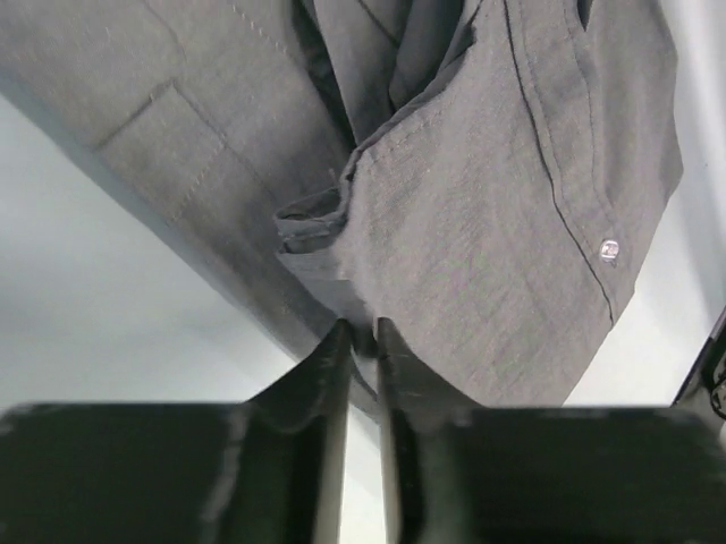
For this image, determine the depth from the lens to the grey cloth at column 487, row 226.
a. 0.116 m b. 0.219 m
b.
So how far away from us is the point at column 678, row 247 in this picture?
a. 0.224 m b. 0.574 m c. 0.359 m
c.
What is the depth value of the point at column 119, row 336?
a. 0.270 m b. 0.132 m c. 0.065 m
b.
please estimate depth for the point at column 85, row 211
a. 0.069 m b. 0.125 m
b.
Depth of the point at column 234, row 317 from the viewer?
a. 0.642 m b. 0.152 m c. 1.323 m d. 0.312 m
b.
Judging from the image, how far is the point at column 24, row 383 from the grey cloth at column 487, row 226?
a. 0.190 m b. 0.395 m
a.
